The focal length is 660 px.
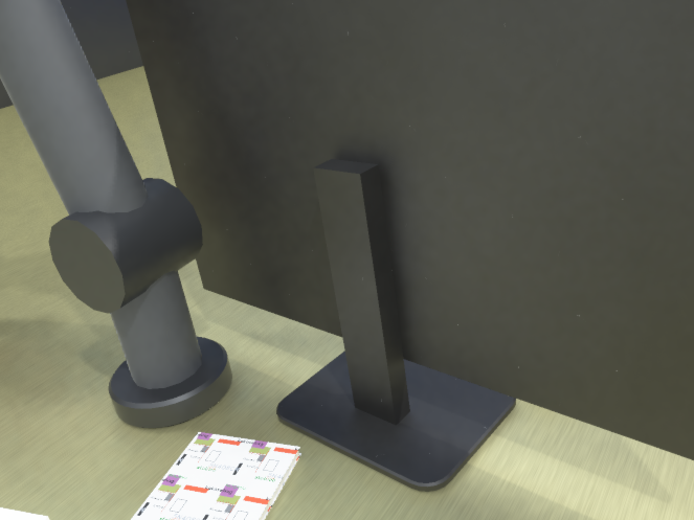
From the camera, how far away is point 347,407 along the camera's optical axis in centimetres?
71.1

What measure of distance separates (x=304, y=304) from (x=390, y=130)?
25.9 cm

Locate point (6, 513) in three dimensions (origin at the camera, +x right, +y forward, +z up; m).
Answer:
(-0.245, 0.474, -0.182)

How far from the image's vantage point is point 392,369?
0.649 metres

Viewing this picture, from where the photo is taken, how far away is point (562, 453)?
0.621 metres

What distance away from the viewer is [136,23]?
0.719m

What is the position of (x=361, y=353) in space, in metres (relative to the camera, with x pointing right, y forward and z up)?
(0.015, 0.661, -0.093)

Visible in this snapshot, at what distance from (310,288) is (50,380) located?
399 mm

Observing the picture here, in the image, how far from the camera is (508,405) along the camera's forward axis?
67.7 centimetres

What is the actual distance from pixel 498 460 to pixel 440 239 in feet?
0.734

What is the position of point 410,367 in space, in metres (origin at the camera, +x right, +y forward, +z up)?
(0.073, 0.758, -0.123)

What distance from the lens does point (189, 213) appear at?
0.719 m

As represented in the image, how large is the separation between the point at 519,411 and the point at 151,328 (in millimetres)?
399

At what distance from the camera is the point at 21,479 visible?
696 millimetres

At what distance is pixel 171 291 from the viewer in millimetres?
720

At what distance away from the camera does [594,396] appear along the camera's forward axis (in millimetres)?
530

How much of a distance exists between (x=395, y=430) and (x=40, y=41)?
0.507 meters

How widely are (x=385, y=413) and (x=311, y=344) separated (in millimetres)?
199
